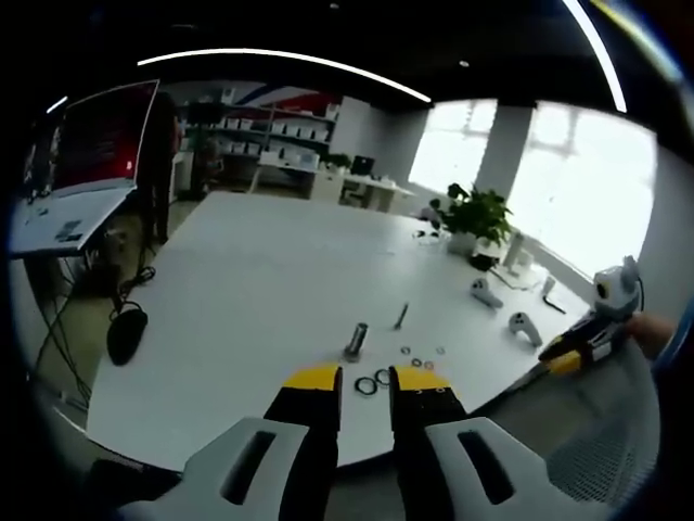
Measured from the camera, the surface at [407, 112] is four hundred seventy-three centimetres away.
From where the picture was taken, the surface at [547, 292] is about ninety-six centimetres away.
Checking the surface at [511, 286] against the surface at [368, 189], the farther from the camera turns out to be the surface at [368, 189].
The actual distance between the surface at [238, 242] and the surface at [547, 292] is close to one hundred forty-five centimetres.
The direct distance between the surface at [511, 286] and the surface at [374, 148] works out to five hundred ninety-four centimetres.
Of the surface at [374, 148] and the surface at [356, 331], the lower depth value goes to the surface at [356, 331].
